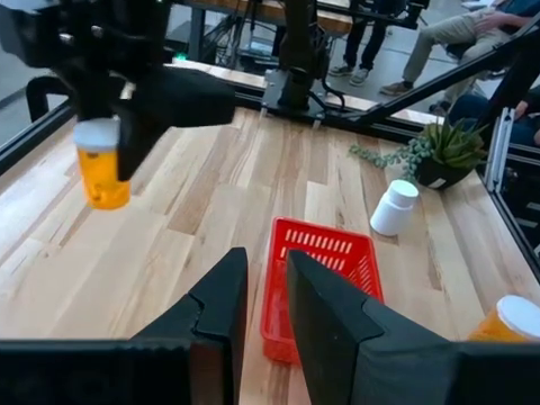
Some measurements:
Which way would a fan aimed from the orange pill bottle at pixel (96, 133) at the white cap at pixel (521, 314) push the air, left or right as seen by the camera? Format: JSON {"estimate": "right"}
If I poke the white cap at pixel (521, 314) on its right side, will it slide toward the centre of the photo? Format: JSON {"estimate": "yes"}
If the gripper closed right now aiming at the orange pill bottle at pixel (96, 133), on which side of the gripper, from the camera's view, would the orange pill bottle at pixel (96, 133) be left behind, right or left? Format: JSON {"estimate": "left"}
